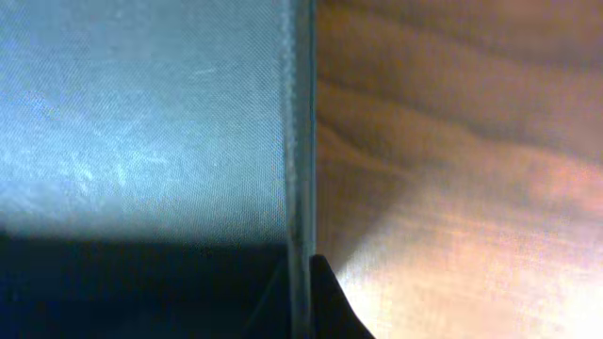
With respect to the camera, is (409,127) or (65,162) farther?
(65,162)

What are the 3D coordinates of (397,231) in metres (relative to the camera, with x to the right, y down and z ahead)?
(0.039, 0.025, 0.121)

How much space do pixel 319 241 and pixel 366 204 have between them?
0.026 metres

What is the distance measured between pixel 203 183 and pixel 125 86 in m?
0.049

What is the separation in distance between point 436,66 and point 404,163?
35mm

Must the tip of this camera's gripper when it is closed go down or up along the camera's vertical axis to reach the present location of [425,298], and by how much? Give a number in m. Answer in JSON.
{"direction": "down", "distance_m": 0.020}

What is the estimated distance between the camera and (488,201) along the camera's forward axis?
0.360 feet

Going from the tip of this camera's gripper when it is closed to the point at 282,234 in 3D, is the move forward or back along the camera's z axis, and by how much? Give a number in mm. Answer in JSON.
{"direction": "forward", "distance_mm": 38}

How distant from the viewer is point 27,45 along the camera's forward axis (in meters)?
0.120

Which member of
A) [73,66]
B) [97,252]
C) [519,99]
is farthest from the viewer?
[97,252]

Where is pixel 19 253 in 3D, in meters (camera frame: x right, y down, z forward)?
(-0.142, 0.044, 0.154)

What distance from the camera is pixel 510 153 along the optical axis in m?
0.104

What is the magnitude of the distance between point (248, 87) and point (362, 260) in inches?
3.31

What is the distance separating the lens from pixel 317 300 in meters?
0.069

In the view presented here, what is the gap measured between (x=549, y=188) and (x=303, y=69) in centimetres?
9.5

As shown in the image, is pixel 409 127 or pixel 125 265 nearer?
pixel 409 127

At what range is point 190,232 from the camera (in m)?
0.139

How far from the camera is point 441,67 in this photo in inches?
3.95

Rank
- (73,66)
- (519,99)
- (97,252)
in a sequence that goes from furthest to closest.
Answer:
(97,252), (73,66), (519,99)

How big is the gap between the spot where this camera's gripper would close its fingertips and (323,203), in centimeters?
3.7

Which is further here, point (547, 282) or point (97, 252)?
point (97, 252)

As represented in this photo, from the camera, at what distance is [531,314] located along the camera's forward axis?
119 mm

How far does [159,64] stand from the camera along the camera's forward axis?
117 mm

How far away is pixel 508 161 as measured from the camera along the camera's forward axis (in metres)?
0.104

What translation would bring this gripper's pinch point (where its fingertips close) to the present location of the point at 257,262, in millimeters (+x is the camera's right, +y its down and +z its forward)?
(-18, 8, 44)

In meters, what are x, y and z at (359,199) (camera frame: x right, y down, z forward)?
(0.024, 0.012, 0.121)

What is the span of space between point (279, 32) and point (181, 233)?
0.096 m
